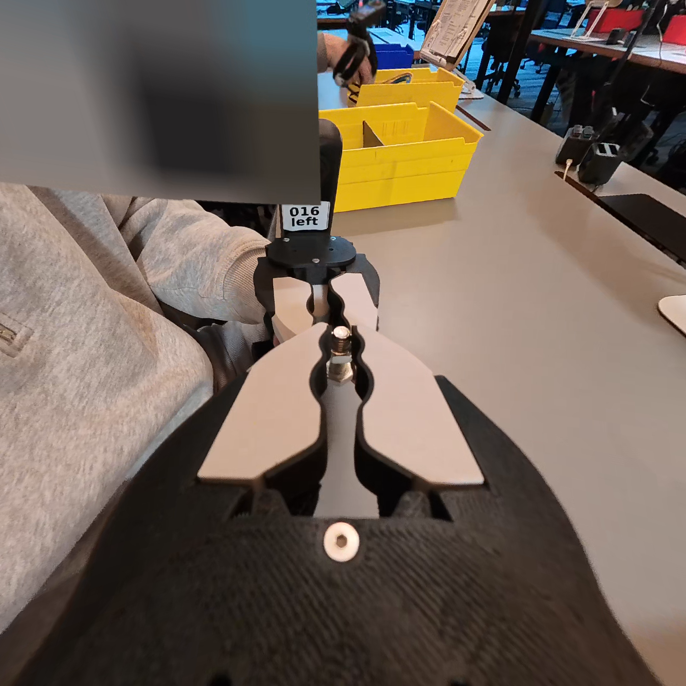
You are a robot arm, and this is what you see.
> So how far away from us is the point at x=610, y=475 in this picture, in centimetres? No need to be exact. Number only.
24
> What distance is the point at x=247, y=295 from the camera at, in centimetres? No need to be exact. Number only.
29
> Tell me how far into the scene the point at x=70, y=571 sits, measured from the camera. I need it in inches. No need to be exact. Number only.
7
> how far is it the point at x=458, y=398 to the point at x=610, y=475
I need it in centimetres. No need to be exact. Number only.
26
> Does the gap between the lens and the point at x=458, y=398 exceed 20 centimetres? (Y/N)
N
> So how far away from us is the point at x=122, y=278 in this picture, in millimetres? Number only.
288
